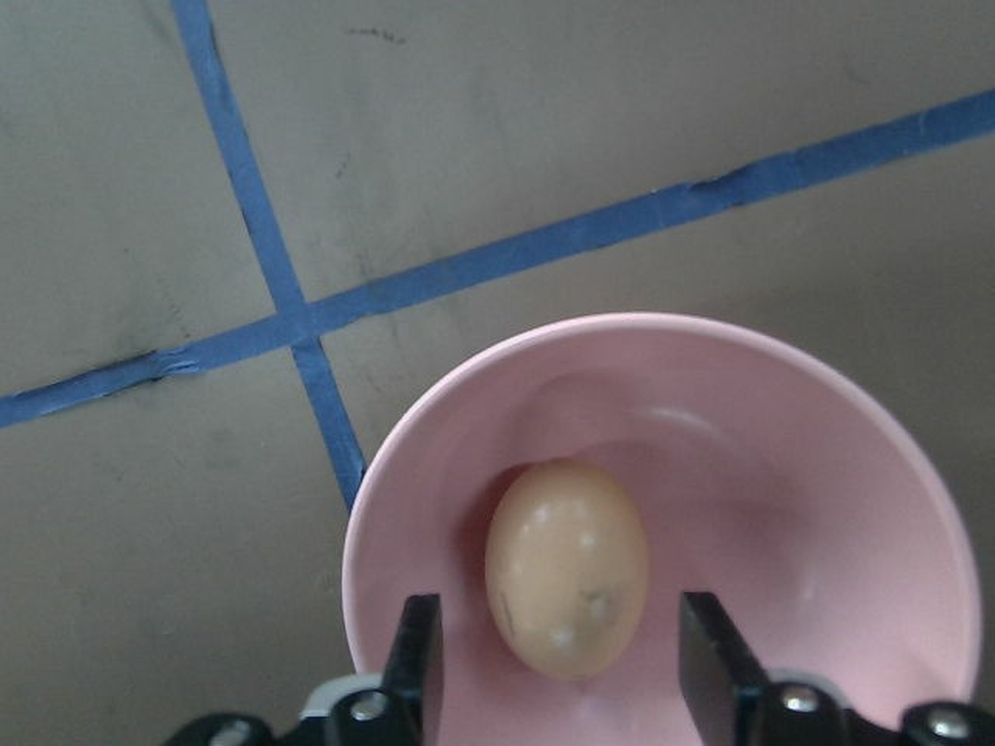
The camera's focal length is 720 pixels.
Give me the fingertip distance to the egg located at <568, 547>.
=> 0.9 in
